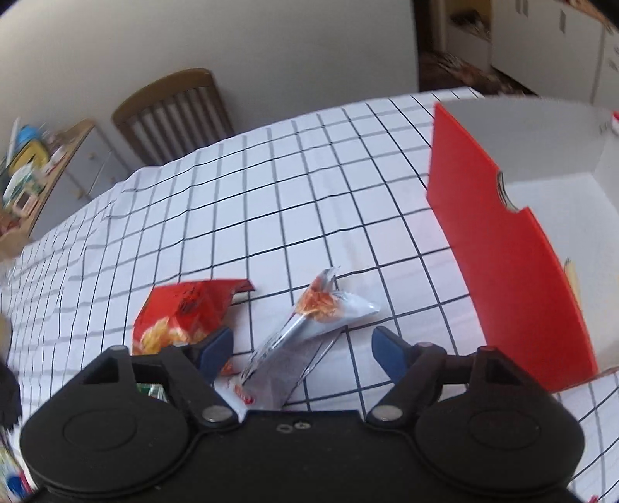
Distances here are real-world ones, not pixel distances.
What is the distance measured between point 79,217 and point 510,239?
2.054 ft

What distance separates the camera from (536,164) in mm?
221

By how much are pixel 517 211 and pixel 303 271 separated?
178 mm

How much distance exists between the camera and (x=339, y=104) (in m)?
1.030

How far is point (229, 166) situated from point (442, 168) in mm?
271

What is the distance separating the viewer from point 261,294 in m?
0.250

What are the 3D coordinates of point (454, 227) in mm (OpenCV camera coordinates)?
(123, -29, 211)

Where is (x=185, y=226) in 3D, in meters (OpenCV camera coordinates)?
(-0.143, -0.045, 0.325)

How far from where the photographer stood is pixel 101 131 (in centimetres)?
84.5

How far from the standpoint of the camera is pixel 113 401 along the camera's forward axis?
0.172 feet

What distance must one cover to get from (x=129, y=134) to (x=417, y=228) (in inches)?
43.10

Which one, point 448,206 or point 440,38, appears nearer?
point 448,206

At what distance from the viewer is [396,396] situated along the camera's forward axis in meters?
0.064

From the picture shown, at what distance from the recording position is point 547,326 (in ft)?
0.339

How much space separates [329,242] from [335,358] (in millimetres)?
107

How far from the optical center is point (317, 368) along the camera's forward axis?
0.205 meters

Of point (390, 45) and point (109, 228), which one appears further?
point (390, 45)

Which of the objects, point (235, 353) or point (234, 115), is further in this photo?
point (234, 115)

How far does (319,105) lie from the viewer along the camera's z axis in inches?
40.13

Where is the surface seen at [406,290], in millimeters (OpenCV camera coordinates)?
(83, 22, 222)

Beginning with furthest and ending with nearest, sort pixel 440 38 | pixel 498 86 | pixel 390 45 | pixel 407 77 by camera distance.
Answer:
pixel 440 38, pixel 498 86, pixel 407 77, pixel 390 45

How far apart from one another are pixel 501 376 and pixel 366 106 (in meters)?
0.411

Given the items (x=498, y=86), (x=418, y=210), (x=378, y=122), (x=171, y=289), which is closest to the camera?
(x=171, y=289)
